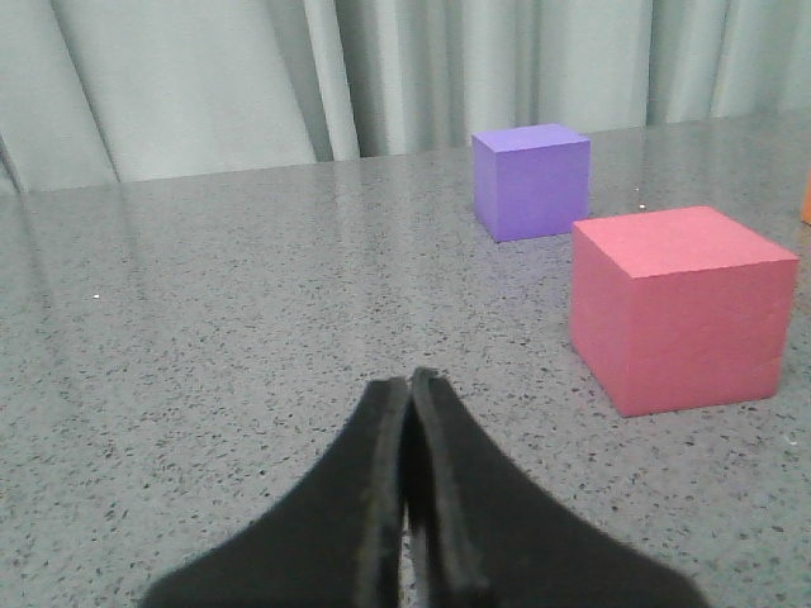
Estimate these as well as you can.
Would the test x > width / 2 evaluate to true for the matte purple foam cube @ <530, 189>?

yes

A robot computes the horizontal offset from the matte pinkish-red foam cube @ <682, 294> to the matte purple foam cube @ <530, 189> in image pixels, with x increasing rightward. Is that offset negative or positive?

negative

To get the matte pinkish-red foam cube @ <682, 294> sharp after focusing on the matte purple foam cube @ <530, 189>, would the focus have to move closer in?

yes

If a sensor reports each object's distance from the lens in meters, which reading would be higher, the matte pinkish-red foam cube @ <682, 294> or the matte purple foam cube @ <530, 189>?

the matte purple foam cube

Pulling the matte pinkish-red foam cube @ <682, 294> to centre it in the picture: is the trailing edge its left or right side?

right

